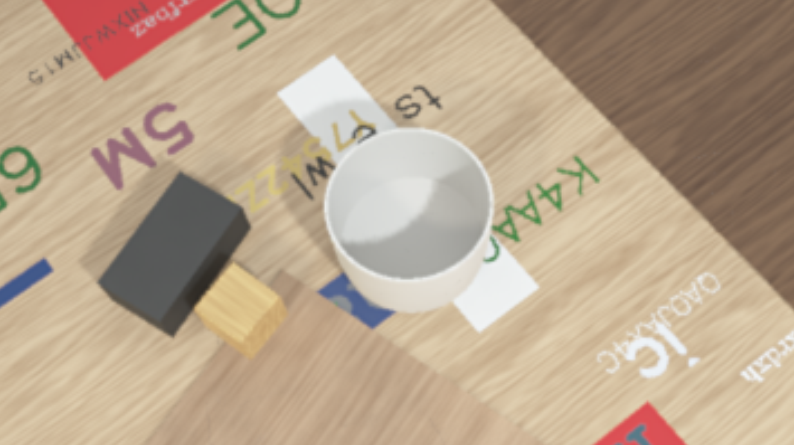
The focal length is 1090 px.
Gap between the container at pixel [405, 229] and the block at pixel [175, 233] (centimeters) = 4.1
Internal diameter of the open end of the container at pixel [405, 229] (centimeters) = 6.9
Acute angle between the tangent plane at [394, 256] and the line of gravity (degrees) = 90
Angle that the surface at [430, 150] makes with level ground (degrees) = 89
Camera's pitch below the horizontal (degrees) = 66
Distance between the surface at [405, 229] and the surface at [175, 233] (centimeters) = 10.5
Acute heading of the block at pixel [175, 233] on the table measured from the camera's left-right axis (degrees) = 58
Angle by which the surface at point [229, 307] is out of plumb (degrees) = 90
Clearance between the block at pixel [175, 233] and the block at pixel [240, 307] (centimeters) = 1.1
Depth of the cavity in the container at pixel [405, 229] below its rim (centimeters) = 4.3
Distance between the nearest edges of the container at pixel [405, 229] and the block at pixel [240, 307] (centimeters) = 3.0
